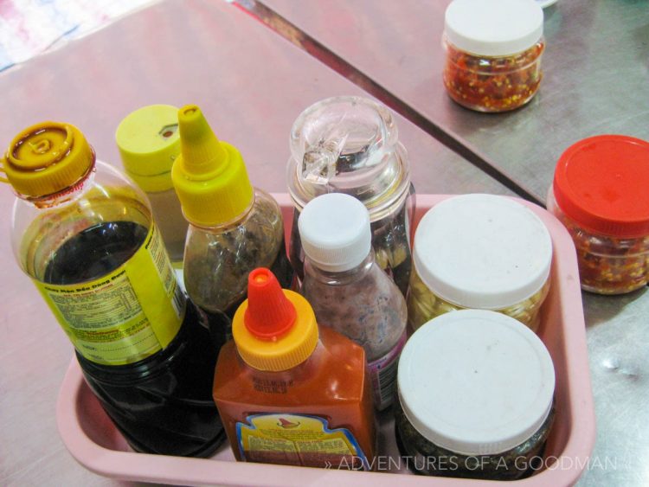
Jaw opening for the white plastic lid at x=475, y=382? 0.073 m
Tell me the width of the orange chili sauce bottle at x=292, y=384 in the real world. The orange chili sauce bottle at x=292, y=384: about 0.076 m.
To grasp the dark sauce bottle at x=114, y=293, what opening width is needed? Maybe 0.061 m.
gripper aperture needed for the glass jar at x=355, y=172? Just about 0.068 m.
